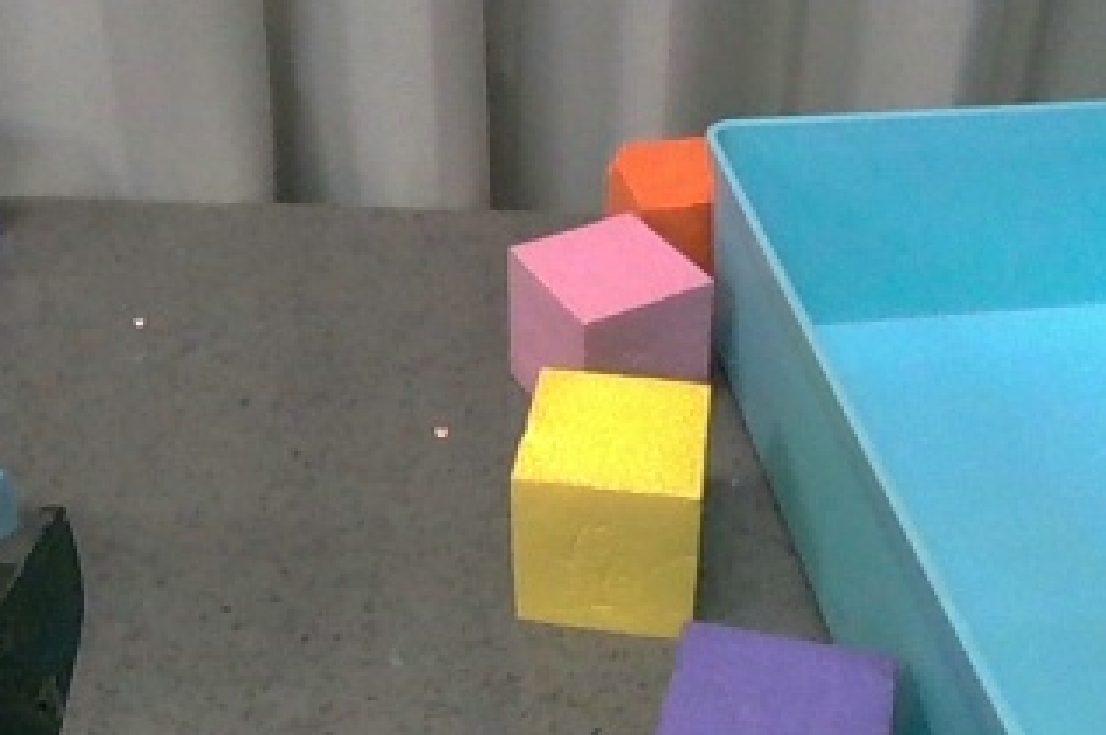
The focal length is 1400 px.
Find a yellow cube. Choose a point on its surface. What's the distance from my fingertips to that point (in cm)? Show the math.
Where the fingertips would meet: pixel (618, 547), depth ≈ 10.0 cm
Yellow cube: pixel (614, 460), depth ≈ 43.3 cm
Ahead = object depth − fingertip depth = 43.3 − 10.0 = 33.3 cm
Right of the fingertips ≈ 2.5 cm
Down from the fingertips ≈ 4.8 cm
Distance = √(ahead² + right² + down²) = √(33.3² + 2.5² + 4.8²) = 33.7 cm
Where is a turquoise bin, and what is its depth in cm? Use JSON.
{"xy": [1034, 341], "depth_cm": 60.1}
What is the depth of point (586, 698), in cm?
43.4
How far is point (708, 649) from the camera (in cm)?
37.1
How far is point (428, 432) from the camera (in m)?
0.552
